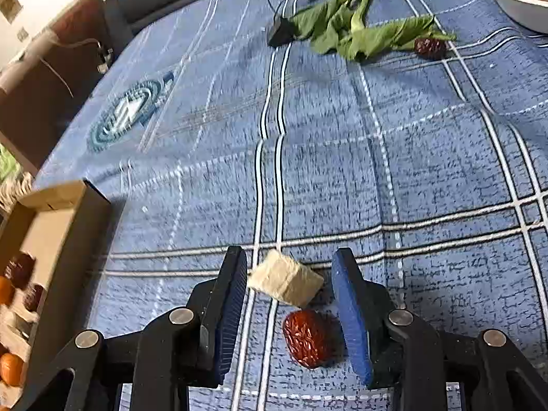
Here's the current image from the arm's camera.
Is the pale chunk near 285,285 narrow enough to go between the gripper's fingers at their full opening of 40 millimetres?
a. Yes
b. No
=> a. Yes
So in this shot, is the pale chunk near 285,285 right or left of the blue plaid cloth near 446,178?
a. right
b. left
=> b. left
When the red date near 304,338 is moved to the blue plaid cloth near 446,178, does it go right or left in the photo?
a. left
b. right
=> b. right
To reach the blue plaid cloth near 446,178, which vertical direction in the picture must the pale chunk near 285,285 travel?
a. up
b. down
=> a. up
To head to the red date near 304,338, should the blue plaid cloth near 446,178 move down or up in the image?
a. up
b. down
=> b. down
